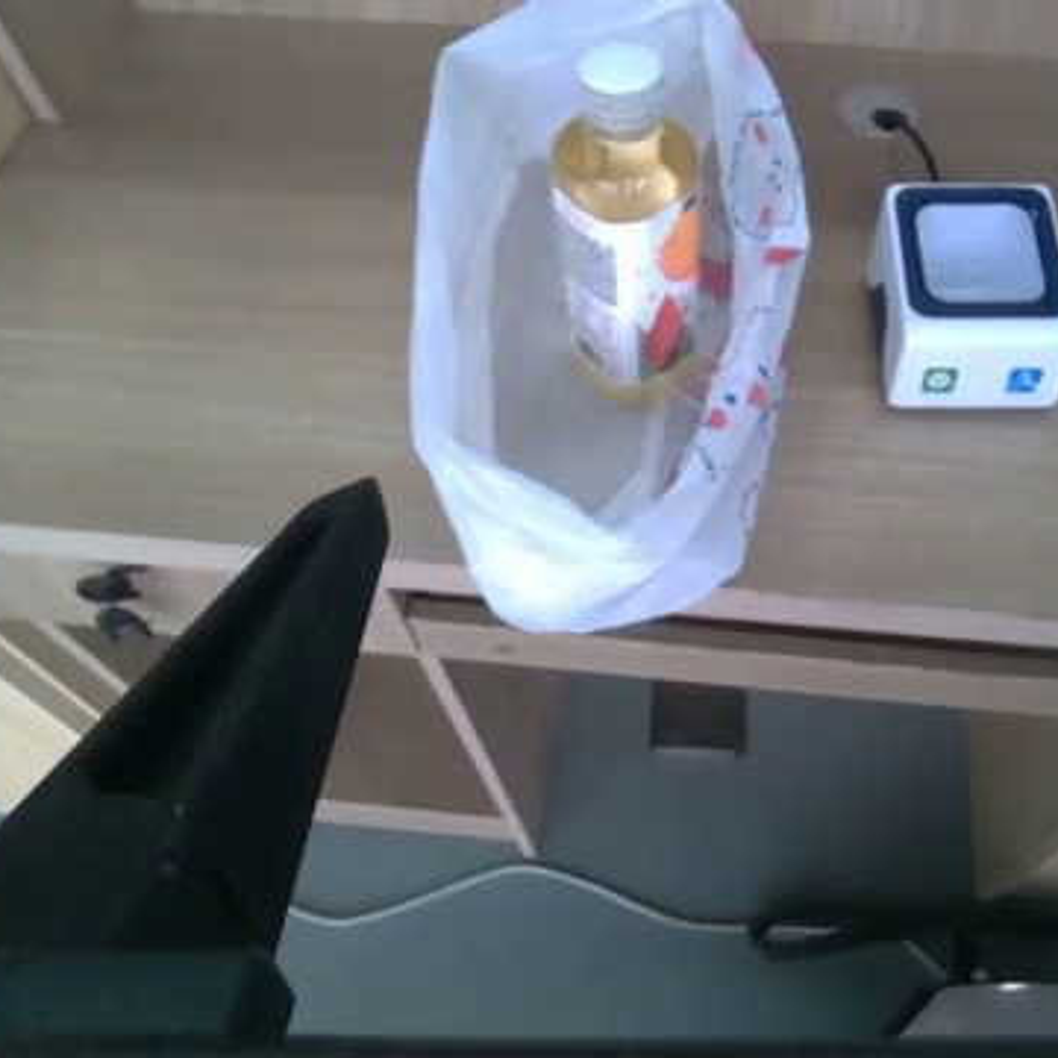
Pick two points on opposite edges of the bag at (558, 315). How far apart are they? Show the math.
Actual span ~ 17.7 cm
Endpoints: (412, 315), (792, 315)
Span in pixels = 792 - 412 = 380 px
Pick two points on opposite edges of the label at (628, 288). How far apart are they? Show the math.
Actual span ~ 6.2 cm
Endpoints: (565, 288), (695, 288)
Span in pixels = 695 - 565 = 130 px
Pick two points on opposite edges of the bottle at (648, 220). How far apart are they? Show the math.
Actual span ~ 6.2 cm
Endpoints: (559, 220), (697, 220)
Span in pixels = 697 - 559 = 138 px
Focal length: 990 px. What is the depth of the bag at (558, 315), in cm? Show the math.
Depth = focal length * actual span / span in pixels = 990 * 17.7 / 380 = 46.1 cm
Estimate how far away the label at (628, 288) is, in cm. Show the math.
Depth = focal length * actual span / span in pixels = 990 * 6.2 / 130 = 47.2 cm
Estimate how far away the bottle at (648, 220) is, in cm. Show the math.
Depth = focal length * actual span / span in pixels = 990 * 6.2 / 138 = 44.5 cm
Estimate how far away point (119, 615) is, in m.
0.548
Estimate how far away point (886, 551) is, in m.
0.476
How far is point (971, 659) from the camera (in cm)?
53.7
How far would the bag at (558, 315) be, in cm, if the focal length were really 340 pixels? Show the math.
Depth = focal length * actual span / span in pixels = 340 * 17.7 / 380 = 15.8 cm
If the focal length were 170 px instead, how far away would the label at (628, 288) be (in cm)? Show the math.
Depth = focal length * actual span / span in pixels = 170 * 6.2 / 130 = 8.1 cm
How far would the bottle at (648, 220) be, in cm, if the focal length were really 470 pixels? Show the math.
Depth = focal length * actual span / span in pixels = 470 * 6.2 / 138 = 21.1 cm
